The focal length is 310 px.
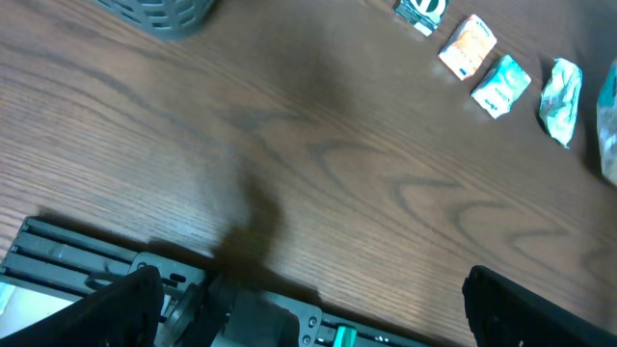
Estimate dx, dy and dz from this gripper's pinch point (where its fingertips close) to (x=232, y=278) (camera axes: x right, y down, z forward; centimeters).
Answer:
(-8.2, 7.7, 23.7)

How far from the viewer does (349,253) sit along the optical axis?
0.379m

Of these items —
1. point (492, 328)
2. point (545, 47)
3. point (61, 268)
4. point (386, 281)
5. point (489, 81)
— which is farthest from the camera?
point (545, 47)

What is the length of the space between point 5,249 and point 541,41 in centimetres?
74.3

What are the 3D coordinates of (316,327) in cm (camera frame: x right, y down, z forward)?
(0.7, 16.3, 33.3)

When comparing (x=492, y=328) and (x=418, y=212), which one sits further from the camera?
(x=418, y=212)

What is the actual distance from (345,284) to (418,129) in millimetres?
224

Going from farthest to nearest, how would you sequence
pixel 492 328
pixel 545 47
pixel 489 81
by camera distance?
1. pixel 545 47
2. pixel 489 81
3. pixel 492 328

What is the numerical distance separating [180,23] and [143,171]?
0.156 meters

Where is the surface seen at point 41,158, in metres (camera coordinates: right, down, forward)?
(-0.264, -0.016, 0.304)

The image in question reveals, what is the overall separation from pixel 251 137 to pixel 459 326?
0.363 m

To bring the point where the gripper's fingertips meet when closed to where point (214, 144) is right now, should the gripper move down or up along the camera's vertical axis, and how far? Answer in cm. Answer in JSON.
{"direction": "up", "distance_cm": 6.8}

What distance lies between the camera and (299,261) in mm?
362

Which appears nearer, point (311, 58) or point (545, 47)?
point (311, 58)

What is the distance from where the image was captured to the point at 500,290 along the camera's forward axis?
0.078m

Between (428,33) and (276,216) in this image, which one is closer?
(276,216)

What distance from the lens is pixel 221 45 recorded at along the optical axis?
362mm

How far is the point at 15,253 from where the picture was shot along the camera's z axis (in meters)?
0.272

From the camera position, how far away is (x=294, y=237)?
363 millimetres

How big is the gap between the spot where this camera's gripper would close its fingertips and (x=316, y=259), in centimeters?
28.0

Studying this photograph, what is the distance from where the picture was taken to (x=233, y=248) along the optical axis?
344mm

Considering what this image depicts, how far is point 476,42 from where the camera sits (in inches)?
16.81

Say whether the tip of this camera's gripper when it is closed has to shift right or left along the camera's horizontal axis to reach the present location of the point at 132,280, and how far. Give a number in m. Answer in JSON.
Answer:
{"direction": "left", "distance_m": 0.046}

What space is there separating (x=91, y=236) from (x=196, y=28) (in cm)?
24.4

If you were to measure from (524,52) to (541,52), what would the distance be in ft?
0.113

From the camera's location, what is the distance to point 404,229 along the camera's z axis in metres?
0.401

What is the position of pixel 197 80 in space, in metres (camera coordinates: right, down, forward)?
(-0.127, -0.106, 0.351)
